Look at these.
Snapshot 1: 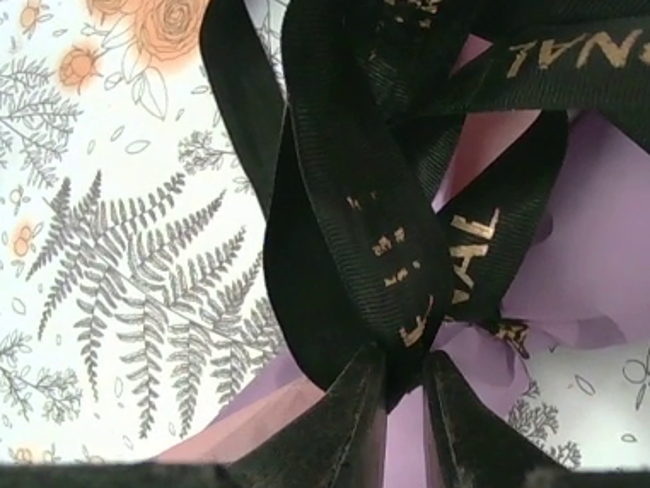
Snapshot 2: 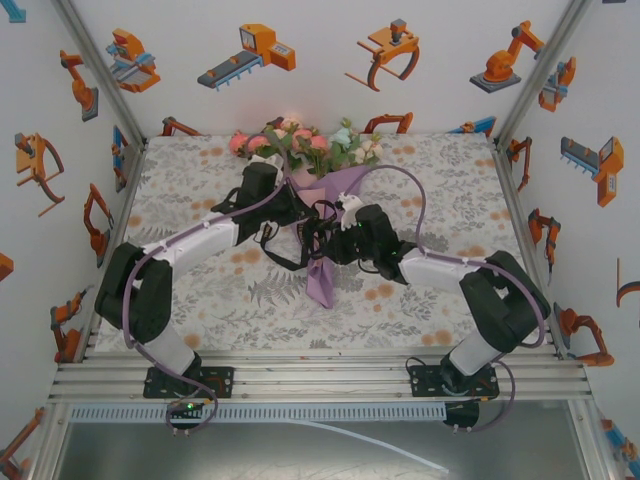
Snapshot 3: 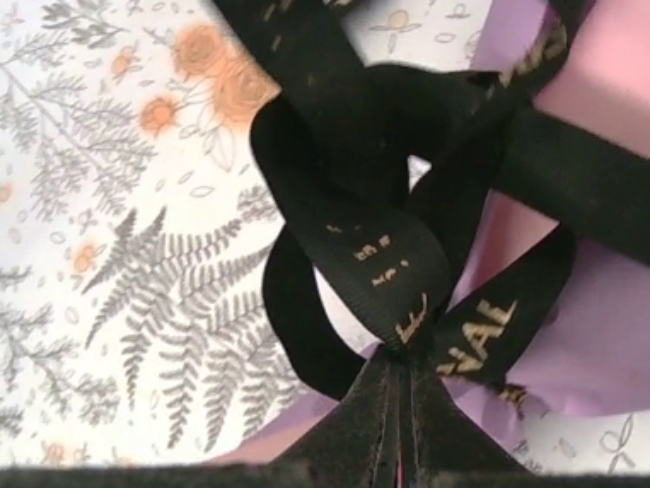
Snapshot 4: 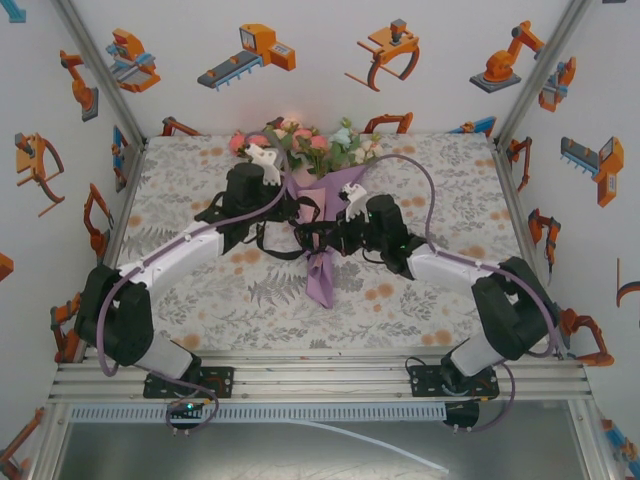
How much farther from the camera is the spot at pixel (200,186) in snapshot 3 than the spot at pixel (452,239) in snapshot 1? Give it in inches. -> 7.7 inches
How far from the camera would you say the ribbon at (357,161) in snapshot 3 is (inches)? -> 5.9 inches
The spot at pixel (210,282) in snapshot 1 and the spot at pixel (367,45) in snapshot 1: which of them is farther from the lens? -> the spot at pixel (210,282) in snapshot 1
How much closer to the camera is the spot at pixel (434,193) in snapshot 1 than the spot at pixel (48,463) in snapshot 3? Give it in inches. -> 7.1 inches
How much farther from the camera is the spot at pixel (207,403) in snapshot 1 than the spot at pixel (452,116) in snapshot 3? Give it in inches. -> 4.4 inches
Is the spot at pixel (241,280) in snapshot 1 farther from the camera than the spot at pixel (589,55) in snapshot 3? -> yes
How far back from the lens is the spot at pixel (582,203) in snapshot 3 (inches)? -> 6.1 inches
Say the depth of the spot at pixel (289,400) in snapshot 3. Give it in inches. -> 11.0 inches
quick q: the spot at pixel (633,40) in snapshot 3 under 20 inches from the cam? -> yes
